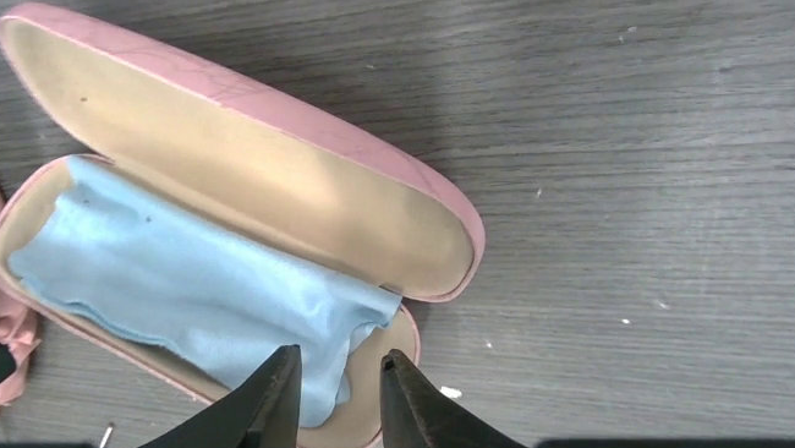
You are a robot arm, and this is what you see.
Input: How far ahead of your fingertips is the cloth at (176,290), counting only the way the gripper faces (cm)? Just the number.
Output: 4.0
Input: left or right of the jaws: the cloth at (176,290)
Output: left
